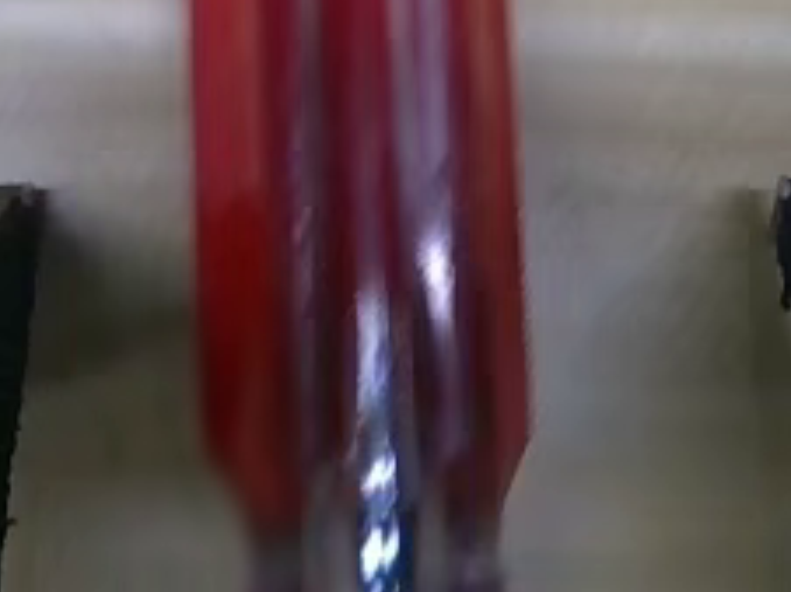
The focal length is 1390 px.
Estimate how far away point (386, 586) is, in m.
0.088
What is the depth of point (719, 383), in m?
0.104
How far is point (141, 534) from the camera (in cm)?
9.9
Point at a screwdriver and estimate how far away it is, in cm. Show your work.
Pixel: (358, 306)
Edge pixels: (193, 260), (518, 248)
Size in pixels = √((518 - 193)² + (260 - 248)²) = 325 px
Real size ≈ 2.2 cm
Depth = focal length · real size / size in pixels = 1390 · 2.2 / 325 = 9.4 cm
